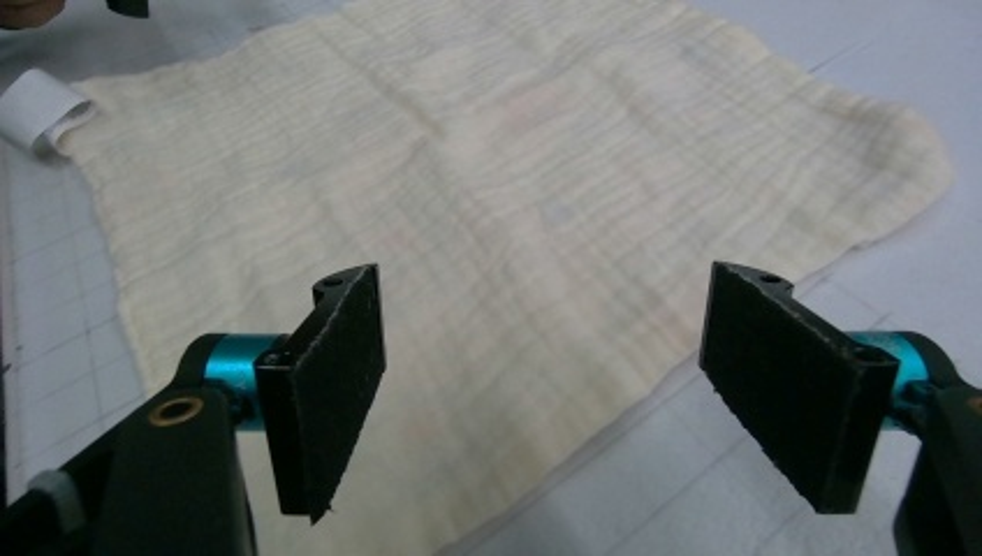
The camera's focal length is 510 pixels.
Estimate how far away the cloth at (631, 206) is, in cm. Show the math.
Real size ≈ 30.8 cm
Endpoints: (136, 352), (922, 121)
Apparent size = √((922 − 136)² + (352 − 121)²) = 819 px
Depth = focal length × real size ÷ apparent size = 510 × 30.8 ÷ 819 = 19.2 cm
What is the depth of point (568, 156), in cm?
20.7
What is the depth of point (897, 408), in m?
0.068
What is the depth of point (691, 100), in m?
0.222
